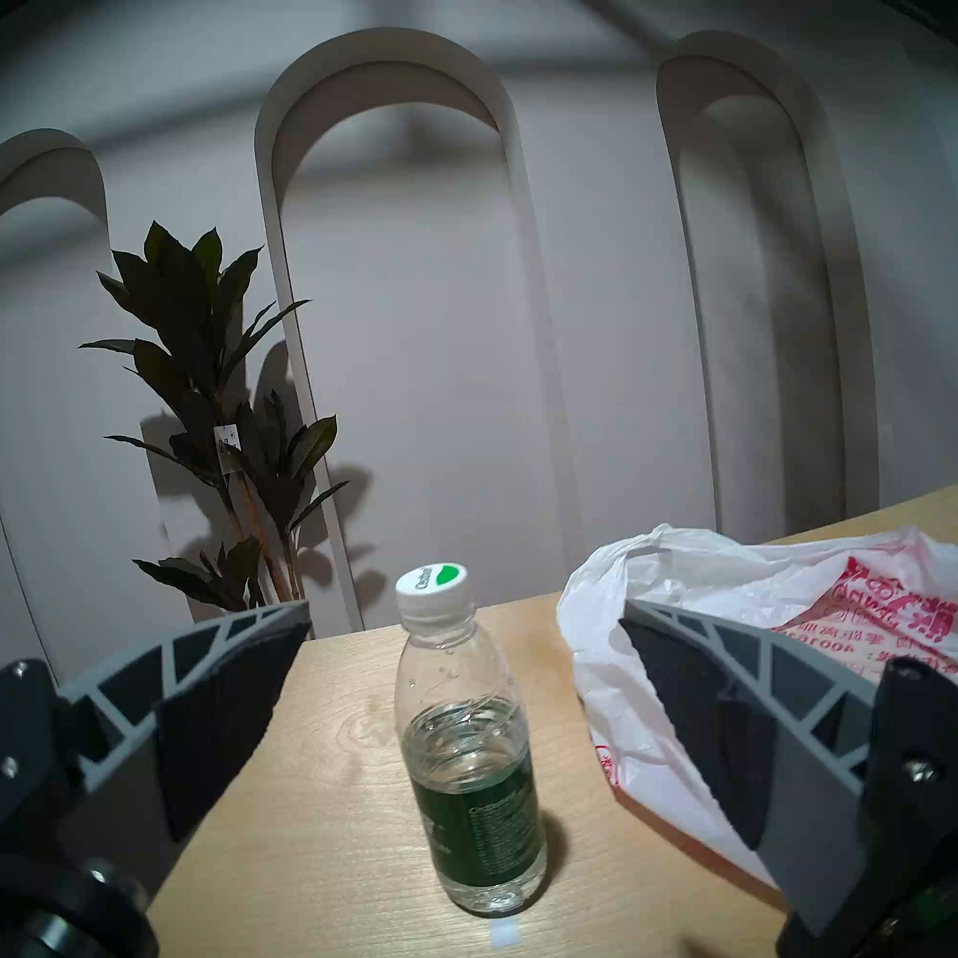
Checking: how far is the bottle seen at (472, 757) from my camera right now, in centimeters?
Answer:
roughly 18.8 centimeters
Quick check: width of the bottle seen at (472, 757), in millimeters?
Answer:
roughly 57 millimeters
